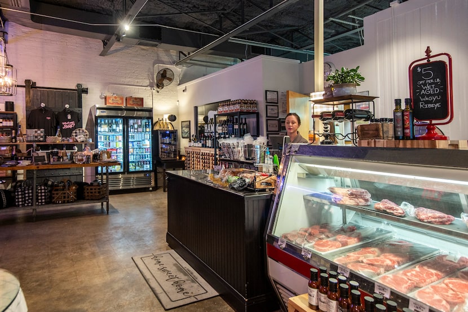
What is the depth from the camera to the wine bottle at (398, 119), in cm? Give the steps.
Edge pixels: (397, 98), (398, 139)
Physical span across the line of sight ≈ 25.5 cm
Apparent span = √((398 - 397)² + (139 - 98)²) = 41 px
Focal length ≈ 320 px
Depth = focal length · physical span / apparent span = 320 · 25.5 / 41 = 199.0 cm
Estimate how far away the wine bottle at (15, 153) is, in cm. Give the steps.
Edge pixels: (14, 145), (14, 160)
Physical span across the line of sight ≈ 35.3 cm
Apparent span = 160 - 145 = 15 px
Depth = focal length · physical span / apparent span = 320 · 35.3 / 15 = 753.1 cm
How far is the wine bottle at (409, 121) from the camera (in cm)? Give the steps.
Edge pixels: (407, 98), (409, 139)
Physical span across the line of sight ≈ 25.2 cm
Apparent span = √((409 - 407)² + (139 - 98)²) = 41 px
Depth = focal length · physical span / apparent span = 320 · 25.2 / 41 = 196.7 cm
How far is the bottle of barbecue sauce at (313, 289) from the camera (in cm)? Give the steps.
Edge pixels: (313, 268), (313, 309)
Physical span across the line of sight ≈ 23.5 cm
Apparent span = 309 - 268 = 41 px
Depth = focal length · physical span / apparent span = 320 · 23.5 / 41 = 183.4 cm
